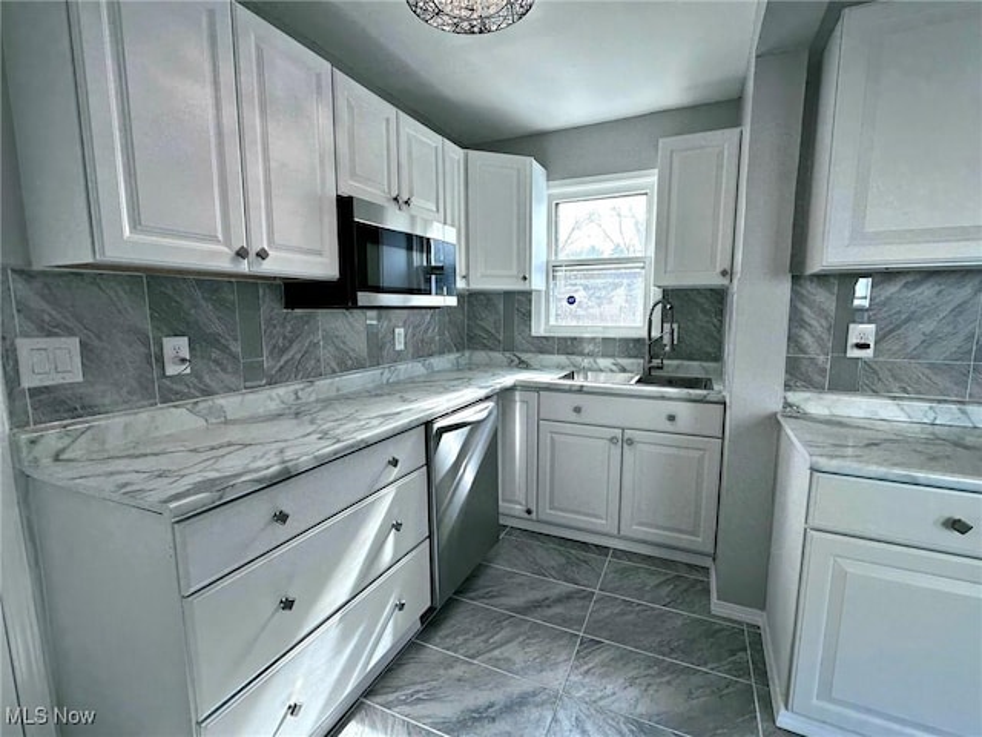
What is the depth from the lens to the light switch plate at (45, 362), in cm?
114.4
